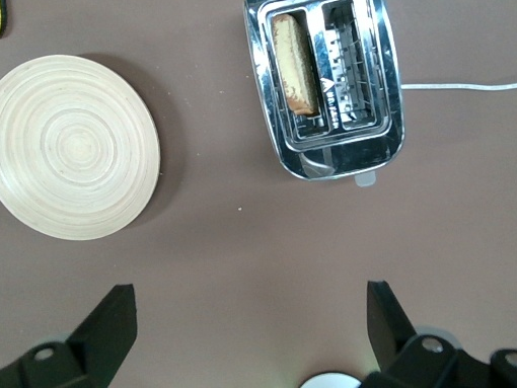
wrist cam: the bread above or below the jaws' center line, how far
Options: up by 4.7 inches | down by 4.7 inches
up by 4.7 inches
Is the bread to your left, gripper-wise?
Options: No | Yes
No
How far should the end effector advance along its axis to be level with the bread?
Options: 7.6 inches | 5.1 inches | 16.4 inches | 11.2 inches
11.2 inches
